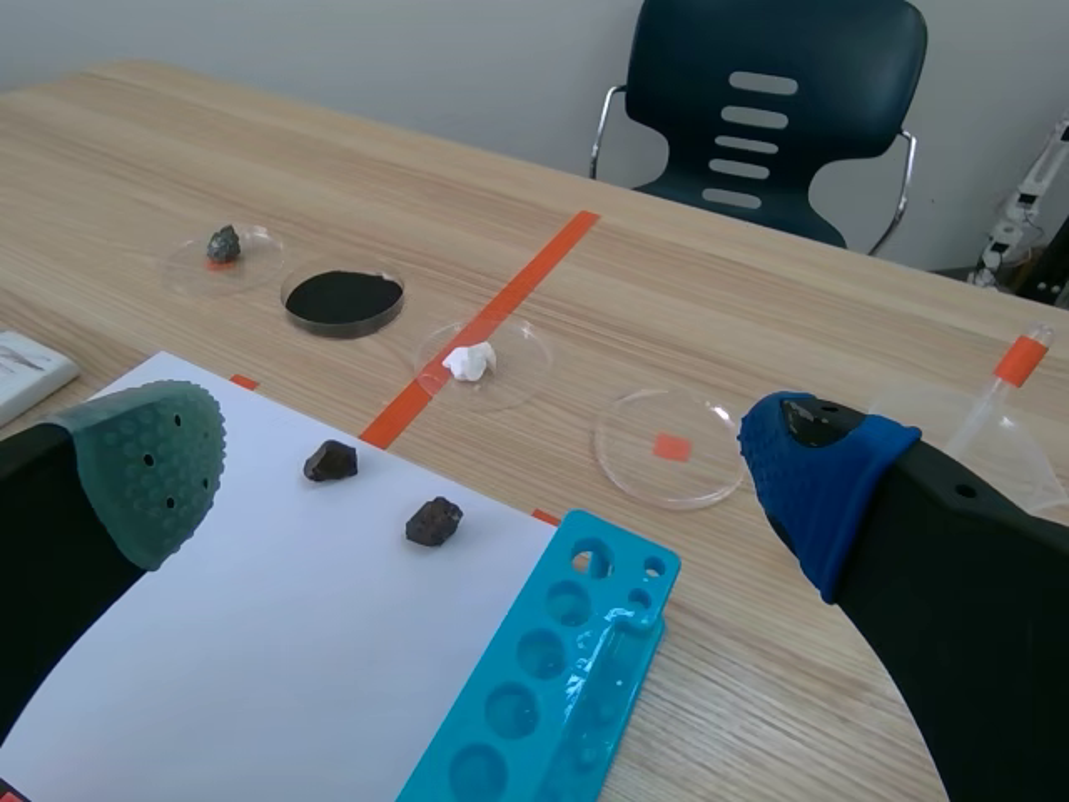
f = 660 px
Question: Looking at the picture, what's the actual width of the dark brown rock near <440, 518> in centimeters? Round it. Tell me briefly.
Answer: Just about 3 centimetres.

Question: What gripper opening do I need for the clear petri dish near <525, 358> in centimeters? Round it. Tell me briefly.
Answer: It's about 9 centimetres across.

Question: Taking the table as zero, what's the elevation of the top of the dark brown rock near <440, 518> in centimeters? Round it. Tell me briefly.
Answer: It reaches 2 centimetres.

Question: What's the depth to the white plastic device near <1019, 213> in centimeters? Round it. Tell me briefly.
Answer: The camera is 157 centimetres from the white plastic device near <1019, 213>.

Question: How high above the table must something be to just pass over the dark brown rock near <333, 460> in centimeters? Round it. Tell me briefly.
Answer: It reaches 2 centimetres.

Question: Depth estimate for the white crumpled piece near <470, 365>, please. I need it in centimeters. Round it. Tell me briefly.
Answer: The white crumpled piece near <470, 365> sits about 43 centimetres away.

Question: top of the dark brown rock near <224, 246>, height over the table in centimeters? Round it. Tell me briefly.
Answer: It reaches 2 centimetres.

